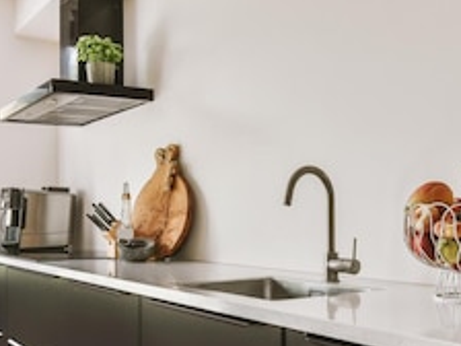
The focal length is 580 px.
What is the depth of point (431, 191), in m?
1.330
